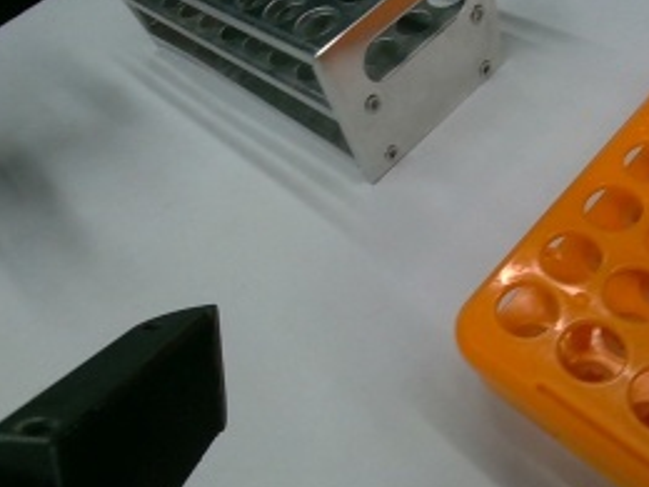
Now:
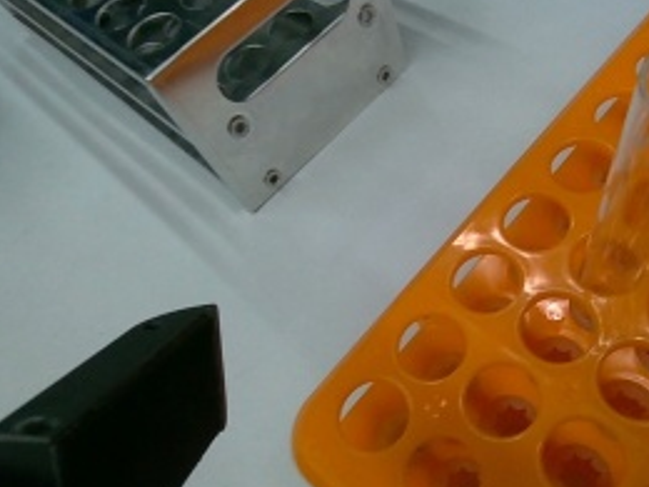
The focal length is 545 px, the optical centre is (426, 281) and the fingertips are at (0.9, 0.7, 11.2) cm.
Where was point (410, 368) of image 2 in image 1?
[553, 274]
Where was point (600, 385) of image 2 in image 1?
out of view
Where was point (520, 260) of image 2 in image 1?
[640, 192]
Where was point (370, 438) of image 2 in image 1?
[523, 329]
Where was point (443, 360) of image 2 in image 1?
[580, 269]
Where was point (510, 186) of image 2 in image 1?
[626, 136]
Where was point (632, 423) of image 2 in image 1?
out of view
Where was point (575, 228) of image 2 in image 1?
out of view
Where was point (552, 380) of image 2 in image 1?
out of view
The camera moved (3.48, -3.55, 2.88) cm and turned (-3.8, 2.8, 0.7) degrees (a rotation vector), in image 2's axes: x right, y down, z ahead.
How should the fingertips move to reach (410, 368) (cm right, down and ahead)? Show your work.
Same point in image 1: (553, 274)
Lens distortion: small
With the camera's turn undone = (553, 274) rotated by (3.8, -2.8, -0.7) degrees = (525, 237)
Shift in y = 237 - 368 = -131 px
Pixels from centre = 237 - 281 = -44 px
Depth = (focal length * move down - pixels from centre * move ahead) / shift = (545 * (-3.55) - (-44) * 2.88) / (-131) = (-1934.75 - (-126.72)) / (-131) = -1808.03 / (-131) = 13.8 cm
Right of the camera = (x - centre x) * depth / focal length = (410 - 426) * 13.8 / 545 = -0.4 cm
Down from the camera = (y - centre y) * depth / focal length = (368 - 281) * 13.8 / 545 = 2.2 cm
Offset = (right, down, depth) - fingertips = (-0.4, 2.2, 13.8) - (0.9, 0.7, 11.2) = (-1.3, 1.5, 2.6) cm
If I closed now, would that point be between the fingertips? no
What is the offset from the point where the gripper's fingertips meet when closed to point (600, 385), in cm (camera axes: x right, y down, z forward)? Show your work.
Same point in image 1: out of view, so can't triangulate
Estimated depth ~ 12.7 cm
Right of the camera = (x - centre x) * depth / focal length = (600 - 426) * 12.7 / 545 = 4.1 cm
Down from the camera = (y - centre y) * depth / focal length = (385 - 281) * 12.7 / 545 = 2.4 cm
Offset = (right, down, depth) - fingertips = (4.1, 2.4, 12.7) - (0.9, 0.7, 11.2) = (3.2, 1.7, 1.5) cm
If I closed now, would that point be between the fingertips? no
